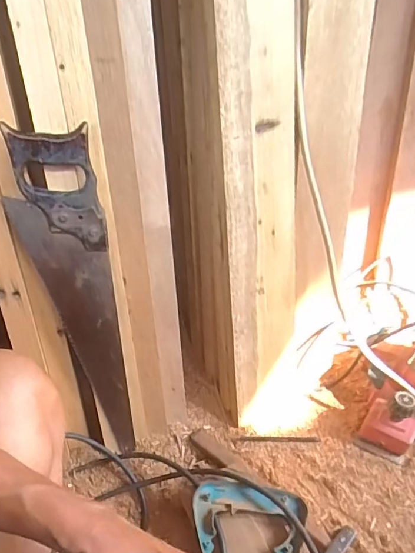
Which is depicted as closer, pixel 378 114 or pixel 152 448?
pixel 152 448

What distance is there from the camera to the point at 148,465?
27.98 inches

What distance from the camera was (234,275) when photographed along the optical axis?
728 millimetres

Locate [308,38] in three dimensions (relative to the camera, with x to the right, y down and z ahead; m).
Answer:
(0.121, -0.293, 0.730)

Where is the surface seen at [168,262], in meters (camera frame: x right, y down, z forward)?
(-0.060, -0.012, 0.681)

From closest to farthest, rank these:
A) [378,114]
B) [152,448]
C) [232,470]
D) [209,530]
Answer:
[209,530]
[232,470]
[152,448]
[378,114]

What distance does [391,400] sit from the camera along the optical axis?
779 mm

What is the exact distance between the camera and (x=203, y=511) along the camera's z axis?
1.974ft

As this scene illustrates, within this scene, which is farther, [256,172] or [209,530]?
[256,172]

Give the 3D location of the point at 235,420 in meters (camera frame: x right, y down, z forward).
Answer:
(0.046, 0.252, 0.790)

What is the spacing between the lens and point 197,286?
2.896 ft

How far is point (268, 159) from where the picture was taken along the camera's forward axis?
28.38 inches

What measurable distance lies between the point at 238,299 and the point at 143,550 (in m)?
0.472

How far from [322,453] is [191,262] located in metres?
0.404

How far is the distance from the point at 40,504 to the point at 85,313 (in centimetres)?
34.1

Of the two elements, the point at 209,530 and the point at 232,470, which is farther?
the point at 232,470

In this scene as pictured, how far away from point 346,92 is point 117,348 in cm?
47.3

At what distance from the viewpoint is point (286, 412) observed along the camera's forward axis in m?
0.807

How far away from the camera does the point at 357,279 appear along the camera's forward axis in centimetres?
108.5

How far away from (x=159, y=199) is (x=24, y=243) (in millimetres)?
181

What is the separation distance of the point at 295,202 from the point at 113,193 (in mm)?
283

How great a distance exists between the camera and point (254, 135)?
702mm

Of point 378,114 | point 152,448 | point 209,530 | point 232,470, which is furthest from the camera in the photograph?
point 378,114
